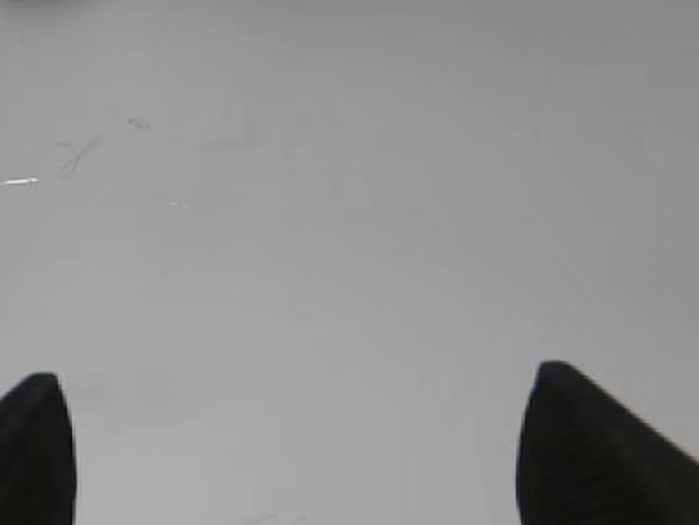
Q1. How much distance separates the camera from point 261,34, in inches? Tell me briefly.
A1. The range from the camera to point 261,34 is 19.5 inches.

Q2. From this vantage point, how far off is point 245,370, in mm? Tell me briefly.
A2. Seen from the camera, point 245,370 lies at a depth of 358 millimeters.

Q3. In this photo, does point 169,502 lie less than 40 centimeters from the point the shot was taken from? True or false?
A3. True.

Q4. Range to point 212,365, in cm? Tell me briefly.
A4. The depth of point 212,365 is 35.9 centimeters.

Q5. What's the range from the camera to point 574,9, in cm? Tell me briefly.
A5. The z-distance from the camera to point 574,9 is 51.8 centimeters.

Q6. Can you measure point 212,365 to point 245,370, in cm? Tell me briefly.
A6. A straight line from point 212,365 to point 245,370 would be 1.4 centimeters long.

